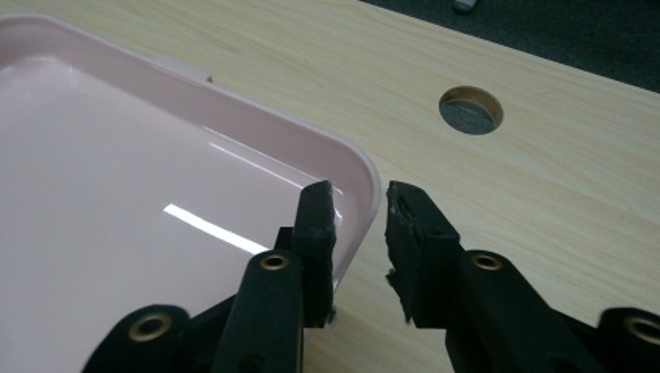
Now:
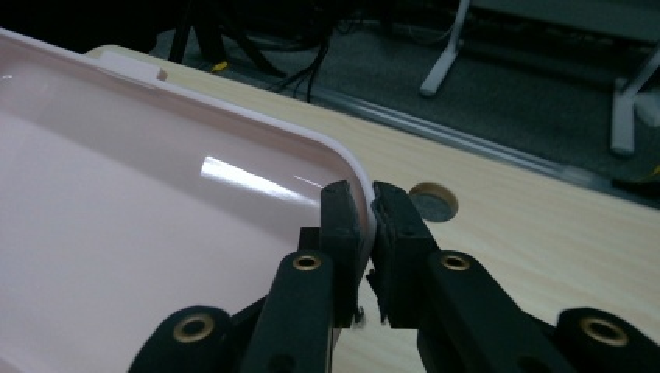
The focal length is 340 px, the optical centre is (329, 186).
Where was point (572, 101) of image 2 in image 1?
[637, 18]
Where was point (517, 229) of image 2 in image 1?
[577, 146]
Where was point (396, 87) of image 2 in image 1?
[427, 0]
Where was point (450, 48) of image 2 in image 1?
out of view
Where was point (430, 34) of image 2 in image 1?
out of view
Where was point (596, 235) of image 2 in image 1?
out of view
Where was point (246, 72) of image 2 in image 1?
out of view
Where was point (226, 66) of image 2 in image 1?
out of view
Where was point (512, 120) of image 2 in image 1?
[560, 41]
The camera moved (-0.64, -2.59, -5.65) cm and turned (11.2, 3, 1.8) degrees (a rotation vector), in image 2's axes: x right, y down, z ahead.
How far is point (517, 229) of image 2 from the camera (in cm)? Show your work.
Same point in image 1: (577, 146)
Lens distortion: small
Corrected for the turn = (577, 146) rotated by (-11.2, -3, -1.8) degrees = (549, 206)
Disparity in x = 549 − 517 = 32 px
Pixels from centre = 549 − 329 = 220 px
Depth = (focal length × move right − pixels from centre × move ahead) / disparity = (340 × (-0.64) − 220 × (-5.65)) / 32 = (-217.6 − (-1243)) / 32 = 1025.4 / 32 = 32.0 cm
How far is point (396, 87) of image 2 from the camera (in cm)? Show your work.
Same point in image 1: (427, 0)
Lens distortion: small
Corrected for the turn = (427, 0) rotated by (-11.2, -3, -1.8) degrees = (397, 78)
Disparity in y = 78 − 87 = -9 px, too small to triangulate
Estimated depth ≈ 150.7 cm
